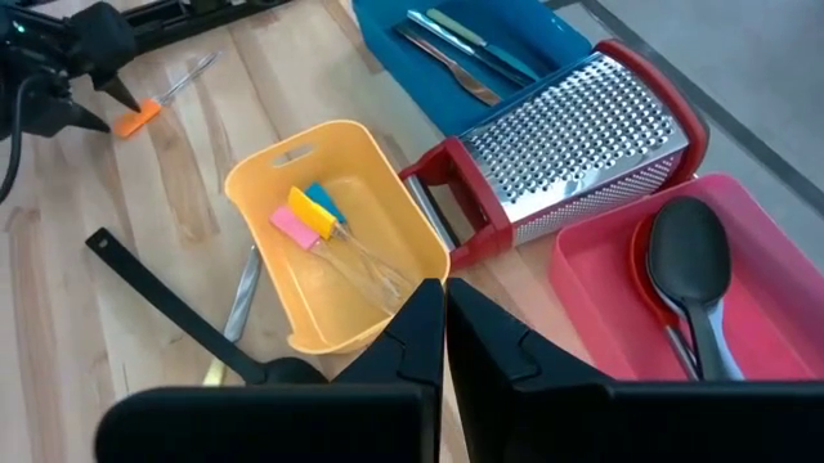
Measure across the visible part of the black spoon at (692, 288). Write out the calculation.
True span ≈ 5.6 cm
Edges: (657, 288), (726, 288)
Span in pixels = 726 - 657 = 69 px
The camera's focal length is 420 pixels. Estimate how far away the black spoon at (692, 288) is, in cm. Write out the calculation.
Distance from the camera = focal length * true span / span in pixels = 420 * 5.6 / 69 = 34.1 cm
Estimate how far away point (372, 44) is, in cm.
53.9
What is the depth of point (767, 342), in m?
0.372
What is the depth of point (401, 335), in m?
0.073
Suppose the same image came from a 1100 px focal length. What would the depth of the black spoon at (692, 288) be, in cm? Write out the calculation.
Distance from the camera = focal length * true span / span in pixels = 1100 * 5.6 / 69 = 89.3 cm
